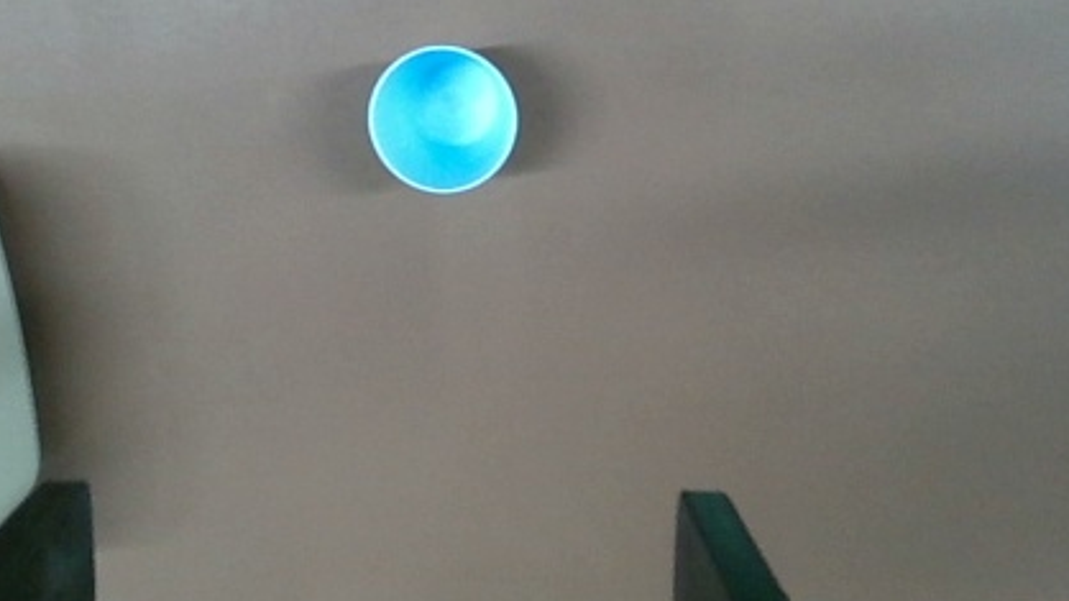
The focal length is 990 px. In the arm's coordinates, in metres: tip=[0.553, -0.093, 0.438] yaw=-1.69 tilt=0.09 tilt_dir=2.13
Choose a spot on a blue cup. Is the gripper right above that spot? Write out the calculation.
Blue cup: at (443, 113)
Going straight down, the gripper lands at: (478, 185)
Gap right in the image ≈ -0.023 m
Gap up in the image ≈ 0.032 m
Image right, in the arm's axes = (cos(yaw), sin(yaw)) = (cos(-1.69), sin(-1.69)) = (-0.119, -0.993)
Image up, in the arm's axes = (-sin(yaw), cos(yaw)) = (0.993, -0.119)
Move = gap right · image right + gap up · image up = -0.023 · (-0.119, -0.993) + 0.032 · (0.993, -0.119) = (0.035, 0.019) m
Target = tip + move = (0.553, -0.093) + (0.035, 0.019) = (0.588, -0.074) m
Distance to move = √(0.035² + 0.019²) = 0.040 m
Lined up (within 0.02 m)? 0.040 ≥ 0.02, so no
